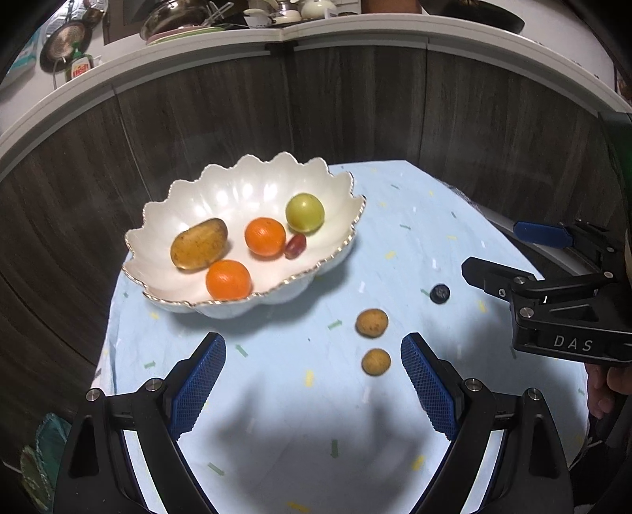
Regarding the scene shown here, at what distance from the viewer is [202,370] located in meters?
0.083

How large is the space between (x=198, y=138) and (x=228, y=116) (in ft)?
0.306

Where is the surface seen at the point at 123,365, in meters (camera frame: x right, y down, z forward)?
(-0.202, 0.103, 0.187)

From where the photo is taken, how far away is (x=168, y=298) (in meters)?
0.205

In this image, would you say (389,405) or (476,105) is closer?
(389,405)

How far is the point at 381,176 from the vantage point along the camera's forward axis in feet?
1.346

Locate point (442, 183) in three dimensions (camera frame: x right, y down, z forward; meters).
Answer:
(0.246, -0.162, 0.389)

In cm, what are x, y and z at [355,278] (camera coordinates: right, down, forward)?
(4.6, 1.0, 25.8)

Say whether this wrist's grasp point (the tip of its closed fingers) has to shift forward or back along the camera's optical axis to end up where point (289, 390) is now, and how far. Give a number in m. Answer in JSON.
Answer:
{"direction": "forward", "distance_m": 0.049}

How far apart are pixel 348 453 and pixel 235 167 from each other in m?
0.394

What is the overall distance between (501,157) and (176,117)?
0.653 meters

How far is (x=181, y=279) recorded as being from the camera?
25.5 centimetres

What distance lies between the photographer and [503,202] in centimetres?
37.5

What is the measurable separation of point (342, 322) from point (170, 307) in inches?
6.07

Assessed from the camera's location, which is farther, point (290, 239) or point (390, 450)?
point (290, 239)

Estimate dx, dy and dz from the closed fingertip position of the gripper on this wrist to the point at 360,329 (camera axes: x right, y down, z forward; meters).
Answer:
(0.042, 0.017, 0.073)

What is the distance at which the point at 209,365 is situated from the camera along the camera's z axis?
90 millimetres

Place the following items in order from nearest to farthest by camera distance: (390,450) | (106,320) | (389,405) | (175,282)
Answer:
(390,450) → (389,405) → (175,282) → (106,320)

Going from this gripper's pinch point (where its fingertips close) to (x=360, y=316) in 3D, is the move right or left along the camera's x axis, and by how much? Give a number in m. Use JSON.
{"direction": "right", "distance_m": 0.042}

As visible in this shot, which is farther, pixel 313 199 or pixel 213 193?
pixel 213 193

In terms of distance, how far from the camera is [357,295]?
0.242m

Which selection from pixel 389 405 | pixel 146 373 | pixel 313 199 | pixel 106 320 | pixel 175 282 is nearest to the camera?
pixel 389 405

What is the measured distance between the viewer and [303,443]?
5.83 inches

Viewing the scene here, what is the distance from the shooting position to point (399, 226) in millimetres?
309

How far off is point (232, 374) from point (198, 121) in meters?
0.505

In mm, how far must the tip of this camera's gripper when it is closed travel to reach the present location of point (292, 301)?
114

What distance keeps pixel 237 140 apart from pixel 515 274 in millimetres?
608
